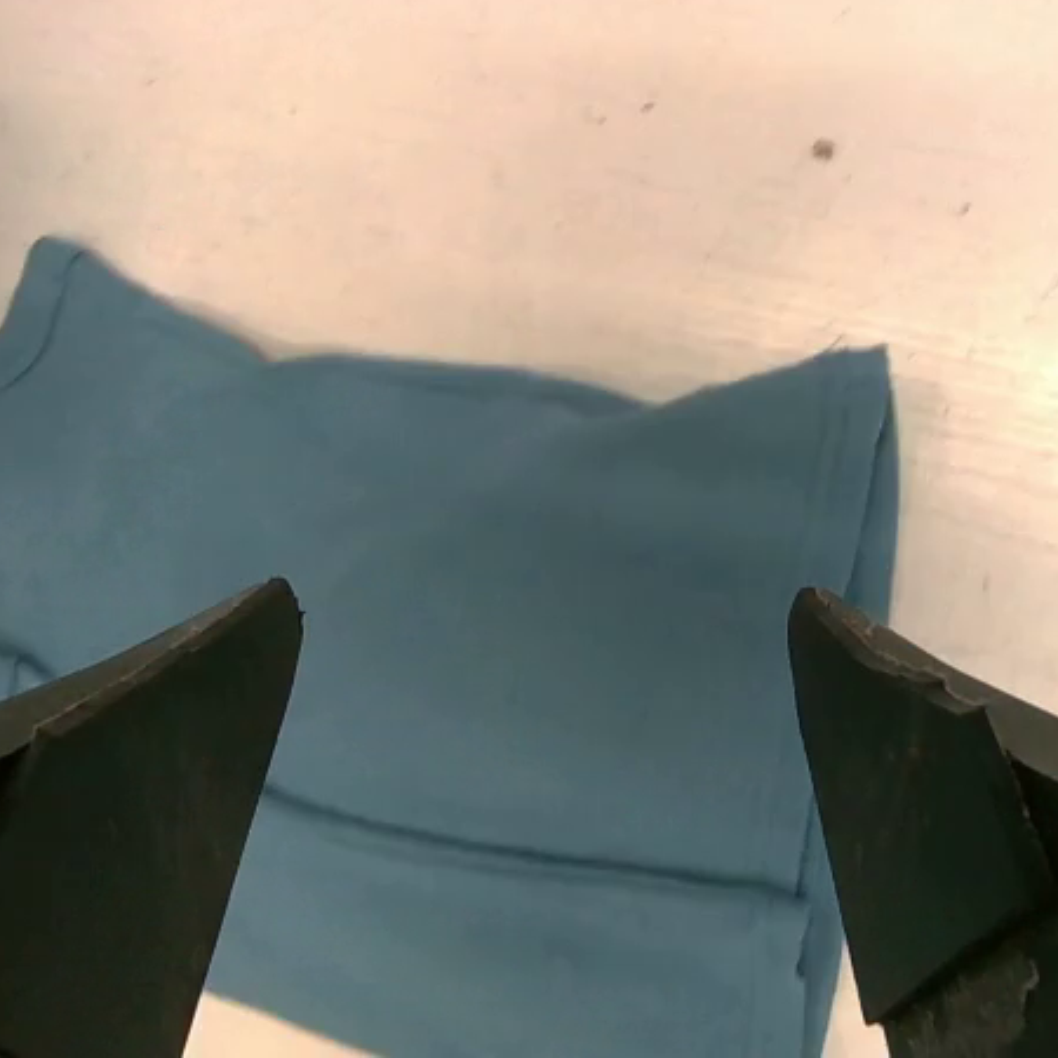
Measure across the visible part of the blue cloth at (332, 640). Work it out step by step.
Actual size ≈ 25.3 cm
Edges: (282, 1015), (371, 360)
Size in the image = √((371 − 282)² + (1015 − 360)²) = 661 px
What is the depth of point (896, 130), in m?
0.27
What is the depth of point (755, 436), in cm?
28.2
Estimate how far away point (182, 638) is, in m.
0.12
